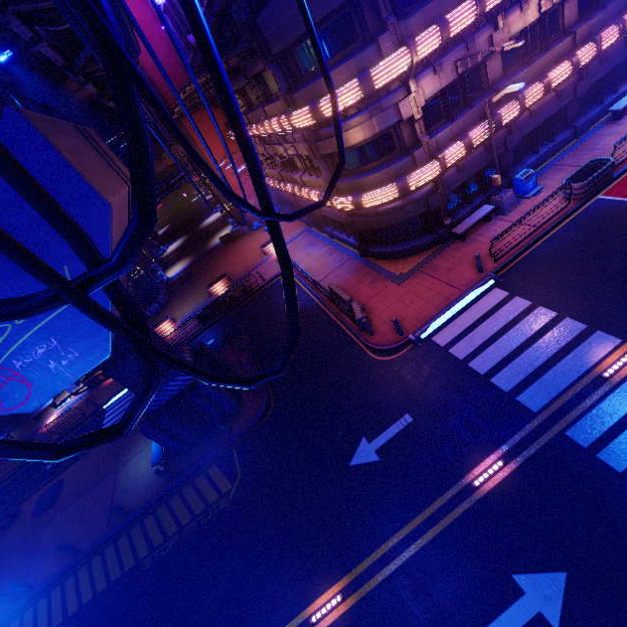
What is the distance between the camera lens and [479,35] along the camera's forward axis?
46.1 ft

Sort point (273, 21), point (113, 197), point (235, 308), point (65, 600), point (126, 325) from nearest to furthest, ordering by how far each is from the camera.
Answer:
1. point (126, 325)
2. point (113, 197)
3. point (273, 21)
4. point (65, 600)
5. point (235, 308)

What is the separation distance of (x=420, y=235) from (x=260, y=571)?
17.3 m

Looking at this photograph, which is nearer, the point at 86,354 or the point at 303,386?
the point at 86,354

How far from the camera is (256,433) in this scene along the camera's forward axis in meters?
15.4

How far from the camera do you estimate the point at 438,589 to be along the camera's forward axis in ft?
27.8

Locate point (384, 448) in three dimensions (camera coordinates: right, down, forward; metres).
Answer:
(2.61, 5.01, 11.81)

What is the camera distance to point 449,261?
55.2 ft

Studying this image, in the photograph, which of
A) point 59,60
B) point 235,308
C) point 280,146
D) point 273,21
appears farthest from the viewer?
point 235,308

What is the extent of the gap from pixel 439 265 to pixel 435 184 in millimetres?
4170

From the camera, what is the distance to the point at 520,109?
15521 mm

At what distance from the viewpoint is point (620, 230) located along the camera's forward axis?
43.7ft

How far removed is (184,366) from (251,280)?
2632 cm

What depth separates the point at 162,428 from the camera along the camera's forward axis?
51.1 ft

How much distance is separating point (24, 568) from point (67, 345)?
15.5 meters

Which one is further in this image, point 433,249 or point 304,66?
point 433,249

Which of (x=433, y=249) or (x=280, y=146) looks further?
(x=280, y=146)

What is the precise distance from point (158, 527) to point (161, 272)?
1290 inches

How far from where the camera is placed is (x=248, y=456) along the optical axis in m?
14.6

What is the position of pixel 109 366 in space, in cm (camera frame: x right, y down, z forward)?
(-900, 233, 1404)

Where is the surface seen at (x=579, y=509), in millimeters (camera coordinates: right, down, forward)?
(6850, 5039, 8212)

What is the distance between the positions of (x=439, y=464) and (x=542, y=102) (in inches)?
752

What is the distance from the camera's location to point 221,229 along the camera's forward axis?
44.7m
